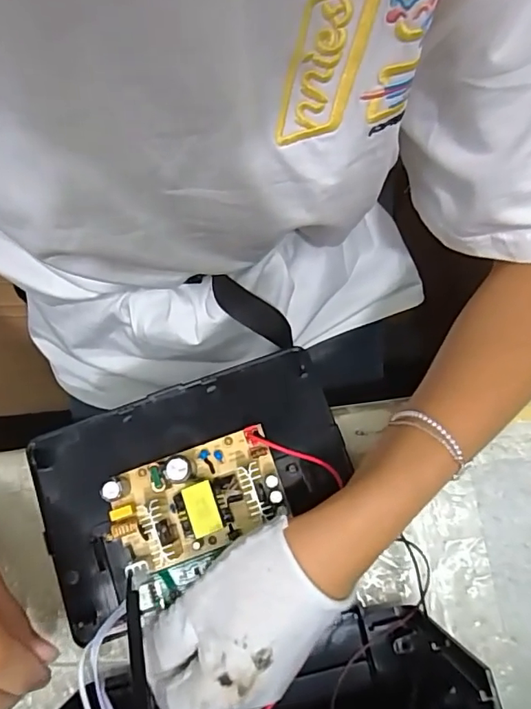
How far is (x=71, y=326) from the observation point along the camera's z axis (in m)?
0.480

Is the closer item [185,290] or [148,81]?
[148,81]

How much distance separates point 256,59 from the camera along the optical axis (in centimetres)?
22.8

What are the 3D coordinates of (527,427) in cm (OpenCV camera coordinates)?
(17.2, 4.8, 34.6)

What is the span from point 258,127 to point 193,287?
192 millimetres

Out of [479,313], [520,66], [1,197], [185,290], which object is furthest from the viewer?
[185,290]

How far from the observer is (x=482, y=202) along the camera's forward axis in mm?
288

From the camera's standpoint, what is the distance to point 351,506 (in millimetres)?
250

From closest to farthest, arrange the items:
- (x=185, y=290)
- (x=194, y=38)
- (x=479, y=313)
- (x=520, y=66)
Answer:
1. (x=194, y=38)
2. (x=520, y=66)
3. (x=479, y=313)
4. (x=185, y=290)

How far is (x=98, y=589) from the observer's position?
317 millimetres

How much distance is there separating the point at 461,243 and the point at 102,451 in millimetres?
262

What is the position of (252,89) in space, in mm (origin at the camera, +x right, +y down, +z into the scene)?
(-6, -119, 238)

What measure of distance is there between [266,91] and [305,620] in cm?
24.1

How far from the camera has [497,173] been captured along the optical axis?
0.276m

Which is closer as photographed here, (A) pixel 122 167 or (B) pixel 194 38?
(B) pixel 194 38

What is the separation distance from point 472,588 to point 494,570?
0.017m

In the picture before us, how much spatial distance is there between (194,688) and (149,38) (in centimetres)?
28.5

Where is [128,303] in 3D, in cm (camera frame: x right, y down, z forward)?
(-11.5, -4.2, 44.1)

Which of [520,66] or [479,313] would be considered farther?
[479,313]

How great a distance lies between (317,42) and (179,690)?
304mm

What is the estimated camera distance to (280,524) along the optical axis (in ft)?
0.820

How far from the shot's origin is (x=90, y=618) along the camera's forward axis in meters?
0.311

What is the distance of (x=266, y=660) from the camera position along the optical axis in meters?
0.236
